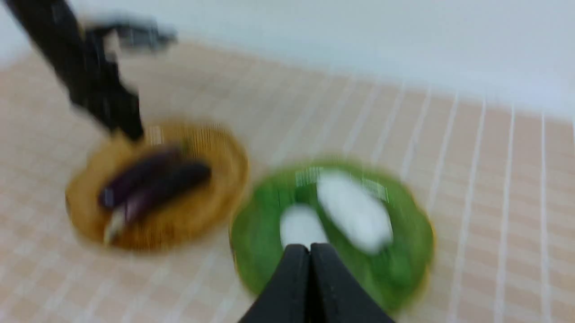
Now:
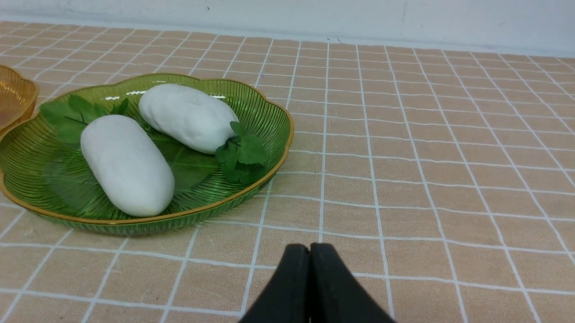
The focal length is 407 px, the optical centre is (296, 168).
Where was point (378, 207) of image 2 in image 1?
out of view
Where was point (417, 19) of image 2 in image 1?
out of view
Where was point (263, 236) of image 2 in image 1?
out of view
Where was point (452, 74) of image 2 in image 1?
out of view
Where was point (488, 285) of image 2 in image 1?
out of view
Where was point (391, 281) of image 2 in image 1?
out of view
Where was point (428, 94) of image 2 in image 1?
out of view
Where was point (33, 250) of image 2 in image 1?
out of view
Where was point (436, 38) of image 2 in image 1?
out of view
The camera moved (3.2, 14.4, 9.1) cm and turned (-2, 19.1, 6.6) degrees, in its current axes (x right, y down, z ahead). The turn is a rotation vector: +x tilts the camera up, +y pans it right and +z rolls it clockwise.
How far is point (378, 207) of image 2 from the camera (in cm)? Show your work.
Match in image 1: out of view, so can't triangulate
Depth ~ 35.7 cm
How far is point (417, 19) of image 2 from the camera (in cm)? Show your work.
Match in image 1: out of view, so can't triangulate
Depth ~ 69.7 cm
